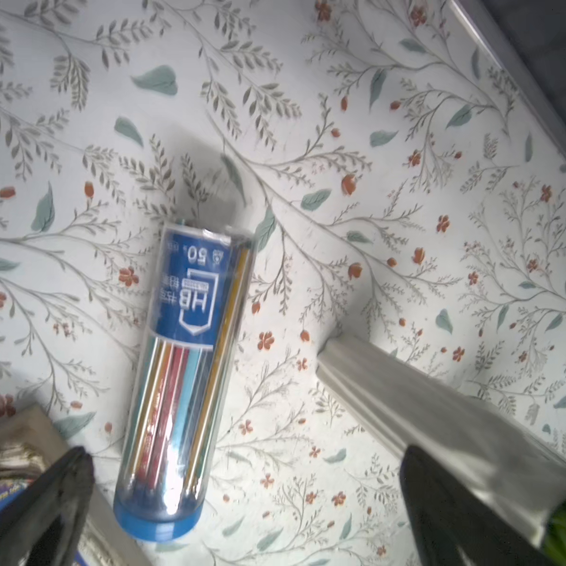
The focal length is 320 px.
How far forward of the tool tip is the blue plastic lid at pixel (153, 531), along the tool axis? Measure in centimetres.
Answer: 5.3 centimetres from the fingertips.
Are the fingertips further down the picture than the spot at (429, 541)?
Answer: No.
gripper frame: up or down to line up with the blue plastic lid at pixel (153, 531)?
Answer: You'd move down.
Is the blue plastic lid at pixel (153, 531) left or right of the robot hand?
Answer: Pretty sure it's left.
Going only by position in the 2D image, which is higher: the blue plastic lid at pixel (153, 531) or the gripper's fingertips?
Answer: In the 2D image, the gripper's fingertips appear higher than the blue plastic lid at pixel (153, 531).
